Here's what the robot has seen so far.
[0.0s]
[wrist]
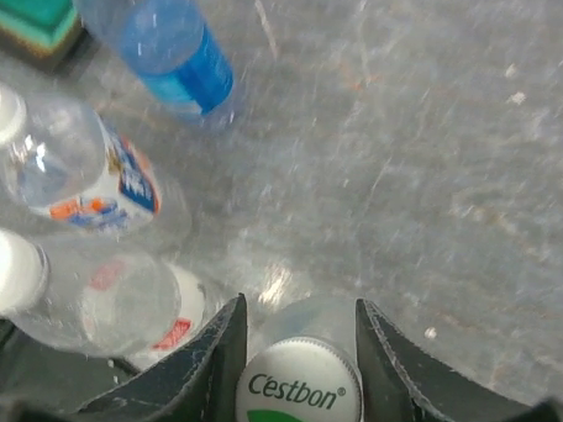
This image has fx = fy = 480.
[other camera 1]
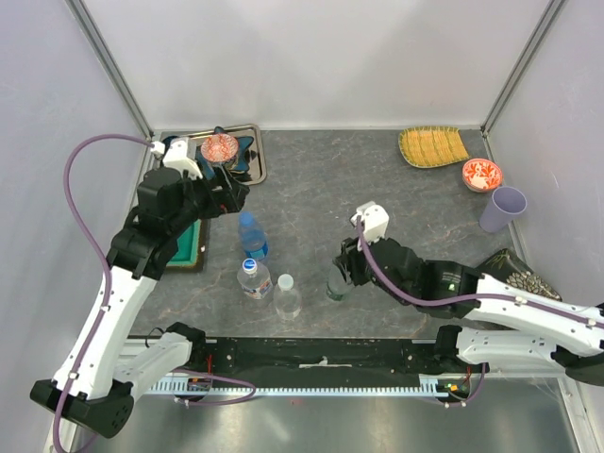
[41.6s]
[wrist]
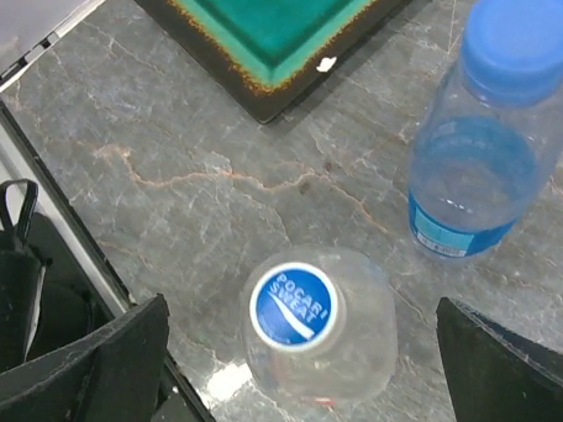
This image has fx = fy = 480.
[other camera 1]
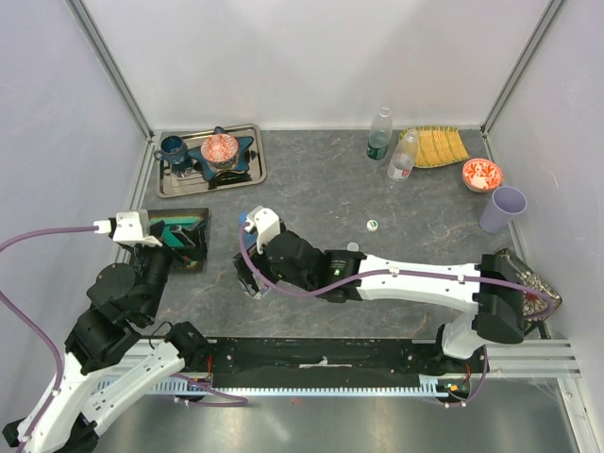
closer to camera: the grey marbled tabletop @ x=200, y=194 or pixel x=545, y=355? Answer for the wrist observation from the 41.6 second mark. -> Pixel x=545, y=355
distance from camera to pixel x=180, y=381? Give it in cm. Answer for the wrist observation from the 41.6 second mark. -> 35.4 centimetres
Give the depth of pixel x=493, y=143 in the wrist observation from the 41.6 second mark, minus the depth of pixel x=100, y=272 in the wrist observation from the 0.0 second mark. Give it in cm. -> -6.0 centimetres
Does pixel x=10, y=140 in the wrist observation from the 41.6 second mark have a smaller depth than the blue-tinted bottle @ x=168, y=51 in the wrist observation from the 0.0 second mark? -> No
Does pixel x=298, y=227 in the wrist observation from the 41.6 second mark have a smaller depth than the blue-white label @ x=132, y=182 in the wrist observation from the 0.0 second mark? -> No
